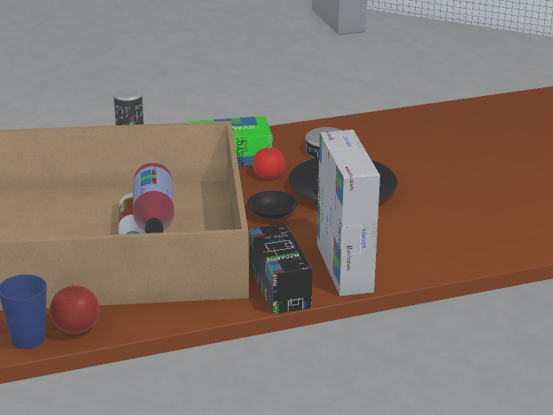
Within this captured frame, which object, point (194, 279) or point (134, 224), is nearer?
point (194, 279)

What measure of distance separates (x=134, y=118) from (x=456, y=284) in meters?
0.704

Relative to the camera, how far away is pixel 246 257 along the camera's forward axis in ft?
6.089

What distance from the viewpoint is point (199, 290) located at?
1.876m

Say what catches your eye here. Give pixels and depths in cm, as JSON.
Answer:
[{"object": "cup", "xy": [24, 309], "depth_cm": 172.8}, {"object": "bottle", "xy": [153, 198], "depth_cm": 195.5}]

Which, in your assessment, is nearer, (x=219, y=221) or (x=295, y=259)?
(x=295, y=259)

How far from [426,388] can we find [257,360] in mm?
399

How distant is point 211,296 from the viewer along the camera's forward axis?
1.885 m

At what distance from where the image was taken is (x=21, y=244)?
180.6 centimetres

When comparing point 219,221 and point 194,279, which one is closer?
point 194,279

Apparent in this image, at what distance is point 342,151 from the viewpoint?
1.872 metres

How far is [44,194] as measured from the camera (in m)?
2.180

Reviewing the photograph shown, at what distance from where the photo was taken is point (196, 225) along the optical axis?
2.086m

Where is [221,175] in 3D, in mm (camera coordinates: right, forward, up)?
(-101, 2224, 58)

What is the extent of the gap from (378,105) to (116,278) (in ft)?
7.814

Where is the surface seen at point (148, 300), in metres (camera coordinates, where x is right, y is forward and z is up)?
(-0.200, 1.876, -0.145)

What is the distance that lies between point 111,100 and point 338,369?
5.519ft

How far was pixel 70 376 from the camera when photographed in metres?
2.776
